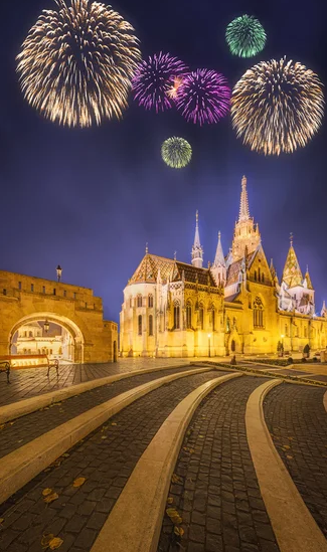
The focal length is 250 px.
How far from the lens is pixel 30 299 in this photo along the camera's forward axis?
53.8 feet

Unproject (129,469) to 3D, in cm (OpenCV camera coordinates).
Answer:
(-56, 320, 421)

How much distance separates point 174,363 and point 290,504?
17.3 m

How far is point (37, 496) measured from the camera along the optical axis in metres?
3.49

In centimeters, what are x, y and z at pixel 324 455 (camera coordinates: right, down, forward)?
(331, 371, 527)

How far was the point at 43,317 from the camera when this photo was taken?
18.2m

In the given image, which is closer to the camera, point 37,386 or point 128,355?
point 37,386

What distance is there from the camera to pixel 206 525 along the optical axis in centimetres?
318

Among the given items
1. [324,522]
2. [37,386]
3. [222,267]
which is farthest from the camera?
[222,267]

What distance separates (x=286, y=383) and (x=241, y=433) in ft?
34.5

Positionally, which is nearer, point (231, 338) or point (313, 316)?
point (231, 338)

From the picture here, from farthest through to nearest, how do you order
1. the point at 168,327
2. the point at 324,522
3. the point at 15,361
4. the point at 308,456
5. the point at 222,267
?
the point at 222,267 → the point at 168,327 → the point at 15,361 → the point at 308,456 → the point at 324,522

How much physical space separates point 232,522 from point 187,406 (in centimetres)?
434

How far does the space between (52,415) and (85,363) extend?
12.9 metres

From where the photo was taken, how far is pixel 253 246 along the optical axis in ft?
209

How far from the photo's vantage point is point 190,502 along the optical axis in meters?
3.67

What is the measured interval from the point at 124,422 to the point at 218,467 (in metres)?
2.70

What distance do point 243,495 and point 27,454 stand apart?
11.2ft

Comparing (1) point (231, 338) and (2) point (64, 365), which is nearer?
(2) point (64, 365)

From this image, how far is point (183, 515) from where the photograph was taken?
3389 millimetres

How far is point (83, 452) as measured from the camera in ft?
15.7

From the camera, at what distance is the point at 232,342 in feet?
134

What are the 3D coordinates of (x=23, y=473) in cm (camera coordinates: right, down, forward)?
(-203, 287, 369)
